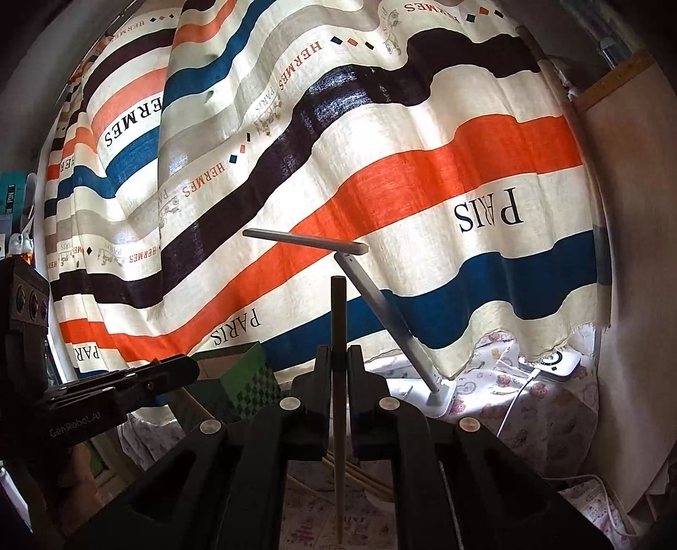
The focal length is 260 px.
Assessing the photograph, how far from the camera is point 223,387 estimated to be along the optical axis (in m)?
0.316

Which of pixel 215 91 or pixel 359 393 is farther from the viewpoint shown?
pixel 215 91

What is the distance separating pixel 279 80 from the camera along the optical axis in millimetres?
270

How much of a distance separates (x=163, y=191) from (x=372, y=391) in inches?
16.51

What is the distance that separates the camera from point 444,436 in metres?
0.066

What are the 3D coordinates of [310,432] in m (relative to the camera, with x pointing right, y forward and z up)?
(-0.008, 0.070, -0.045)

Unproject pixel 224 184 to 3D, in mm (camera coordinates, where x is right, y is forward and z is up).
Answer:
(-198, 397, 176)

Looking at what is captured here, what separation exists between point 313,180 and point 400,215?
154 mm

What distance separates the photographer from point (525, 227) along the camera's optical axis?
0.191 m

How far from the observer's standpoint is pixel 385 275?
0.994ft

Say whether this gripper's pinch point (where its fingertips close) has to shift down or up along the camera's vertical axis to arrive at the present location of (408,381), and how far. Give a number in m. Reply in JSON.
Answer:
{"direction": "down", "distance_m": 0.112}

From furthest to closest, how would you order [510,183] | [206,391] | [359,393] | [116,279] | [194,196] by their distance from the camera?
[116,279] > [194,196] > [206,391] > [510,183] > [359,393]

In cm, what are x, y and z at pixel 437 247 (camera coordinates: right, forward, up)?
(10.0, 24.9, 3.9)

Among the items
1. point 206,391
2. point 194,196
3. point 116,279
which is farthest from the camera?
point 116,279

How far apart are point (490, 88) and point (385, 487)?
0.472 metres

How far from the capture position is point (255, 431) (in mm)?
66

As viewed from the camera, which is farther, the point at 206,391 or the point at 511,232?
the point at 206,391

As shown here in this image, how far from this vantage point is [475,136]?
0.637ft

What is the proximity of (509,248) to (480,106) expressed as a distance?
0.143 meters

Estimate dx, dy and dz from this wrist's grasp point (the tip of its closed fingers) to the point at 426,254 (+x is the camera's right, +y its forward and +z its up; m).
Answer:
(0.087, 0.120, 0.067)

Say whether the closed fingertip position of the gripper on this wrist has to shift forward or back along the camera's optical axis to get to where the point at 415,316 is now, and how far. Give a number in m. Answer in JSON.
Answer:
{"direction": "forward", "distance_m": 0.145}

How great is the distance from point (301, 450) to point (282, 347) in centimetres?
41.4

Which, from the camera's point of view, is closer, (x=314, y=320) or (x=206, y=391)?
(x=206, y=391)

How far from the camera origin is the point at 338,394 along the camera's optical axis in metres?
0.123

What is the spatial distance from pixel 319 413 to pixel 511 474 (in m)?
0.062

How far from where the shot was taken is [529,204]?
185mm

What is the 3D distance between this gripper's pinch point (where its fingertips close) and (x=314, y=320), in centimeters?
29.5
